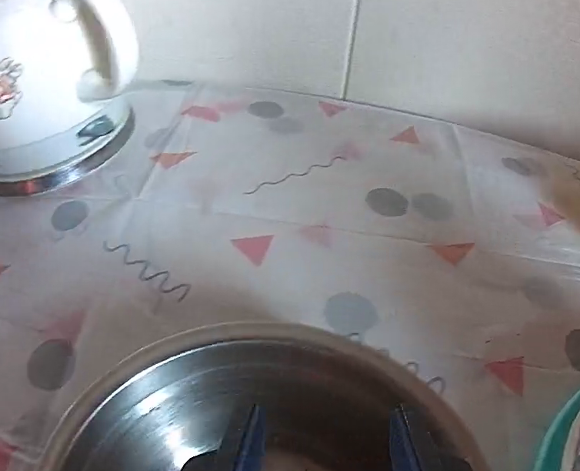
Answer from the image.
1. Where along the depth axis is the steel bowl @ x=144, y=448, counting from the camera?
177mm
2. Give the 3D distance separating the counter @ x=298, y=232 and the white kettle @ x=36, y=94.
207mm
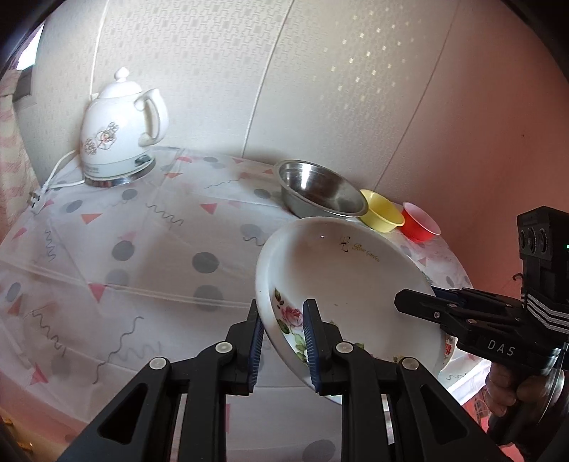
3. Where along the depth axis is point x=443, y=230, counting from the camera?
810mm
4. Give the 3D distance separating the white floral kettle @ x=121, y=131 and the patterned tablecloth @ x=142, y=248.
193mm
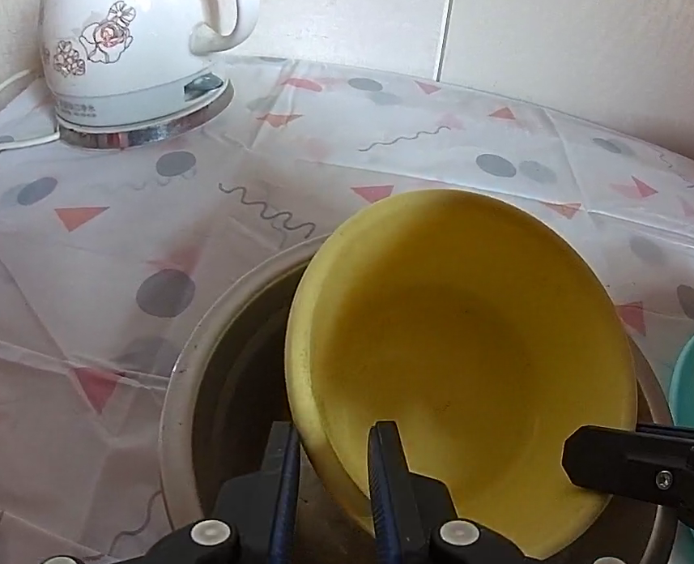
5. Where along the depth axis is the white electric kettle @ x=141, y=23, counting from the camera?
278mm
6. Give the 3D distance separating the white electric kettle @ x=141, y=23 and the steel basin @ x=214, y=388.
258mm
